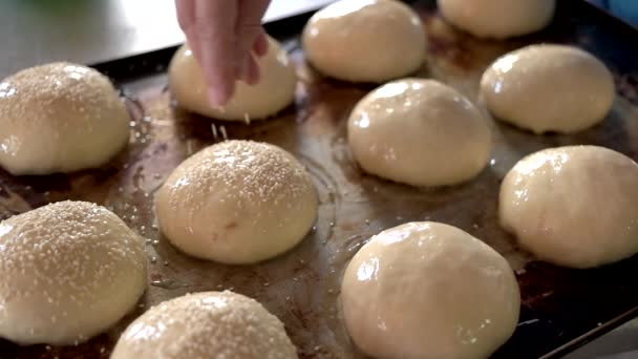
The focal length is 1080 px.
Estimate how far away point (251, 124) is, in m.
0.69
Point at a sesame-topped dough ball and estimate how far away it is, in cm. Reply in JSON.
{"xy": [237, 202], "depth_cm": 58.9}
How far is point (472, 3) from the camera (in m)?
0.75
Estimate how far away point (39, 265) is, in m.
0.54
